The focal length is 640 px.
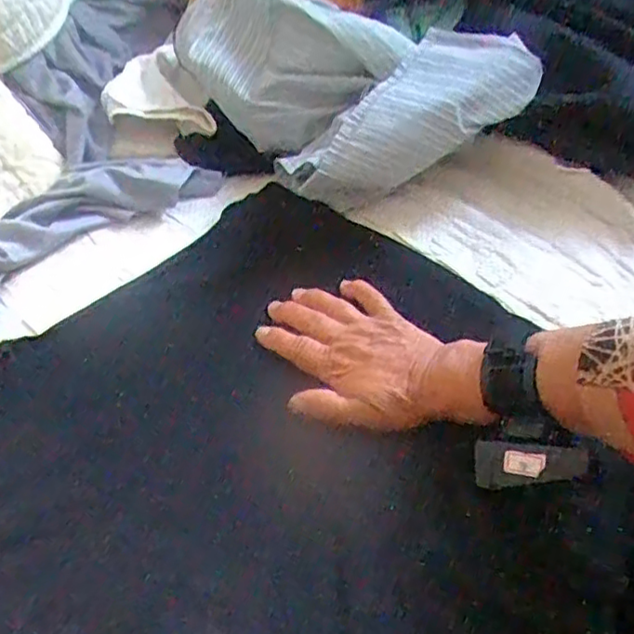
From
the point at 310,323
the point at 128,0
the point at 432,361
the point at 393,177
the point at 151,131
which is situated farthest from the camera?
the point at 128,0

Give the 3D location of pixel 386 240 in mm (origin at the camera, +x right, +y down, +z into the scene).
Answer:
(60, -66, 555)

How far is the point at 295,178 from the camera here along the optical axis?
577 millimetres

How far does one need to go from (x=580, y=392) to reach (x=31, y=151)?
1.740 ft

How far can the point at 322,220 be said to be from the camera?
57.6 cm

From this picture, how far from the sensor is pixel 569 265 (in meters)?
0.514

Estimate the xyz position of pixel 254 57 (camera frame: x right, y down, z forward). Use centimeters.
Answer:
(-5.9, -24.6, 61.1)

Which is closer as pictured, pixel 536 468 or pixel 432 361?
pixel 536 468

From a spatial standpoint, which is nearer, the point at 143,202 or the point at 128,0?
the point at 143,202

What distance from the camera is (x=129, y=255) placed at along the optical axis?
55.1 centimetres

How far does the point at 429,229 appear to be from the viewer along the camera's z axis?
551 millimetres

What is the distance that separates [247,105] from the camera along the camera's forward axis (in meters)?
0.592

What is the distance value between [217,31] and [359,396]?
38.8cm

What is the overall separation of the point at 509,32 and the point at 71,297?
1.421ft

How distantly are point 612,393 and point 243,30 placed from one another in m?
0.468

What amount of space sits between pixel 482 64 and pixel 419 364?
0.260m

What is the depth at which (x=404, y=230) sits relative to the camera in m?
0.553

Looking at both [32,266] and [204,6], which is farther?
[204,6]

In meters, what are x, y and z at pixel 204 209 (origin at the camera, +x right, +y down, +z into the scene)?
(-0.103, -0.099, 0.592)

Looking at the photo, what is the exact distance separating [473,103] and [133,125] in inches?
12.71

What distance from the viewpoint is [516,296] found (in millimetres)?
501

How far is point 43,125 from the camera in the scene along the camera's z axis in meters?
0.638

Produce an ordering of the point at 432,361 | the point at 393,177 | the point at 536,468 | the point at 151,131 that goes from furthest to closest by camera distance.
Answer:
the point at 151,131, the point at 393,177, the point at 432,361, the point at 536,468
